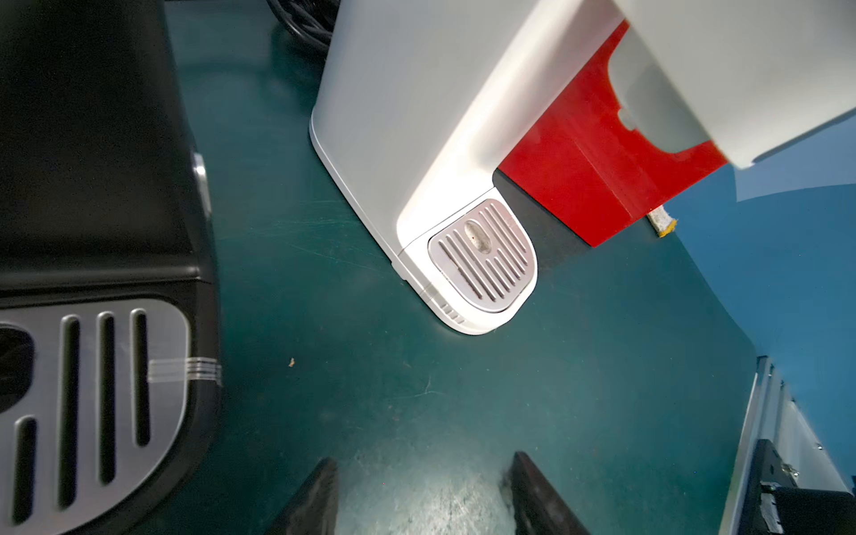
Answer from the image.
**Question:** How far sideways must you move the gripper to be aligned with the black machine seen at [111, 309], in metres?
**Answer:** left 0.116 metres

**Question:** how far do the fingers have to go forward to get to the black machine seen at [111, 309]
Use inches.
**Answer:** 1.2 inches

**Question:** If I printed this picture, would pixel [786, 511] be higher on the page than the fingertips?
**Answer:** no

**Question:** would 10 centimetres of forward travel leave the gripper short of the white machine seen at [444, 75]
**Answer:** no

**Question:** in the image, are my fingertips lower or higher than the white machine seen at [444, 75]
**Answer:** lower

